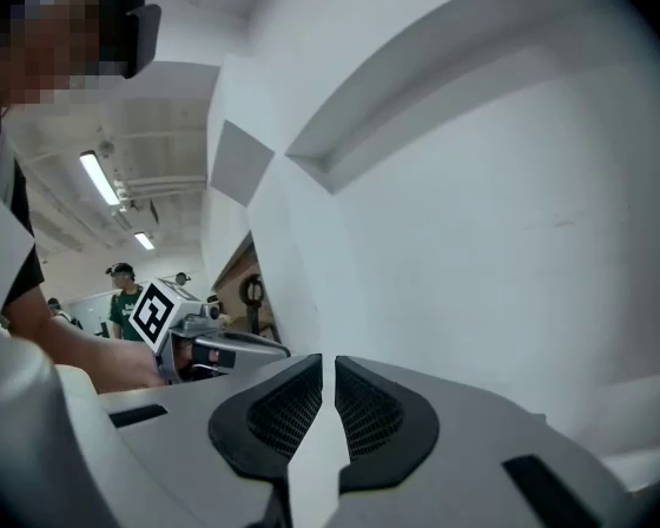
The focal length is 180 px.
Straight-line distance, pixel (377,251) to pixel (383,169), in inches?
9.4 in
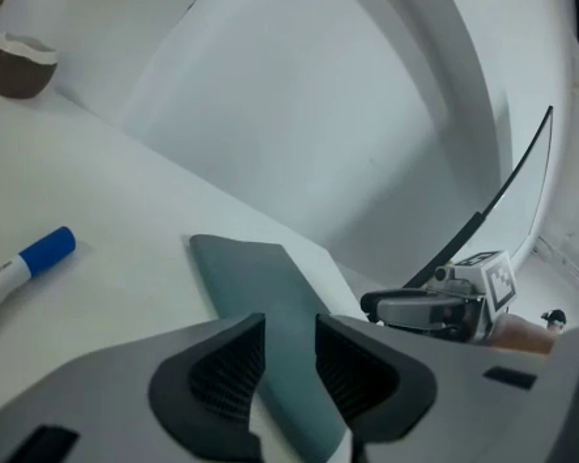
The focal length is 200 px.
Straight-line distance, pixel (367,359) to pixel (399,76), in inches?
27.9 in
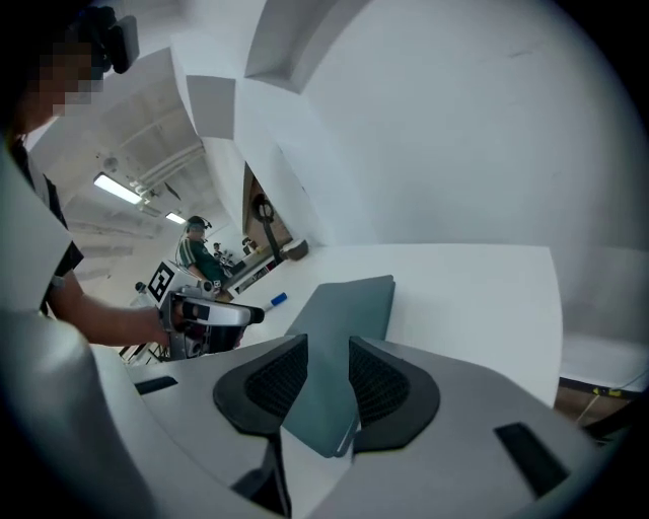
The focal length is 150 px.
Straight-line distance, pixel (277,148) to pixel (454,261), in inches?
21.6 in
